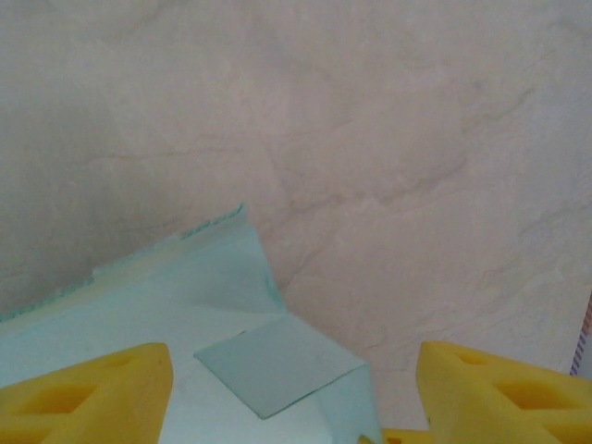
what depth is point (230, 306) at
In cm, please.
It's about 18.7 centimeters away.
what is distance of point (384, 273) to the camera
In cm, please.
Point (384, 273) sits about 24.8 centimeters away.
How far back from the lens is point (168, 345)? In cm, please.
Looks like 17.4 centimeters.
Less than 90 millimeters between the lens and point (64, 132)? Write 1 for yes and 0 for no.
0
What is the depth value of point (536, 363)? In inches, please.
Somewhere near 16.4 inches.
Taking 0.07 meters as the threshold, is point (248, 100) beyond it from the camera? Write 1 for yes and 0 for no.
1
